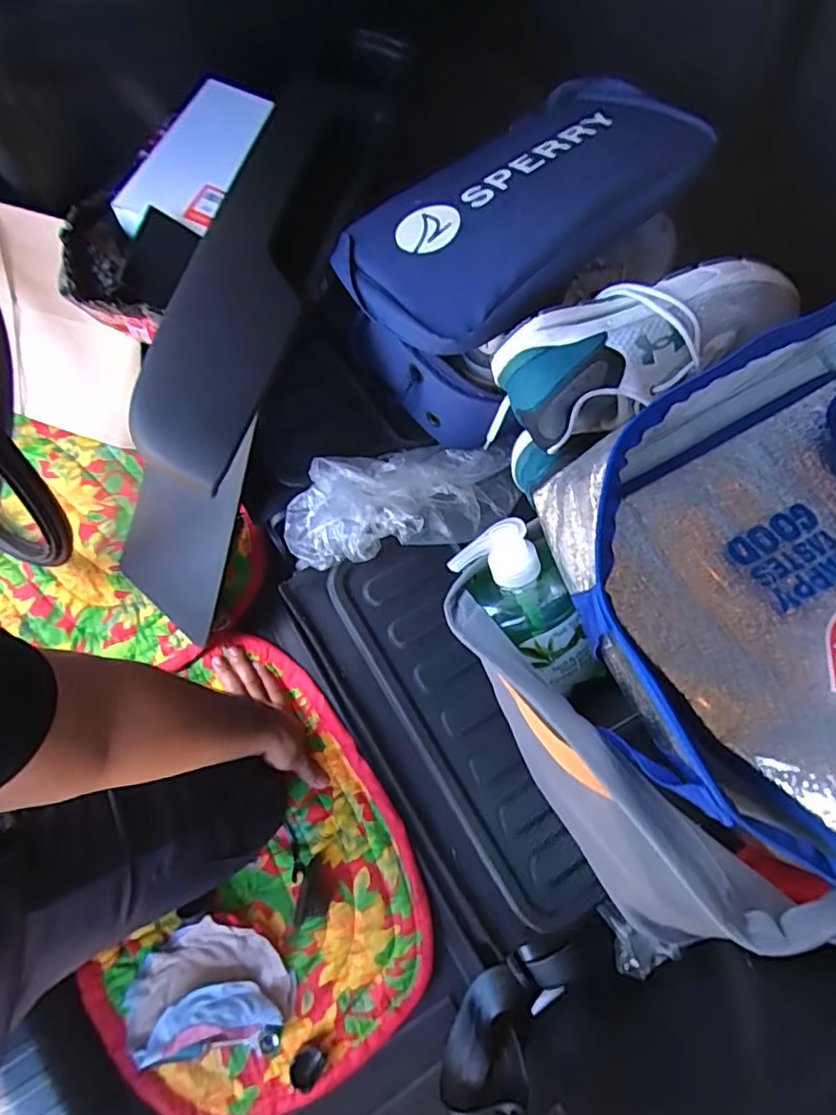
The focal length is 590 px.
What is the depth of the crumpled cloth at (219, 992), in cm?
60.6
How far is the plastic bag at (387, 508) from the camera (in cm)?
58.6
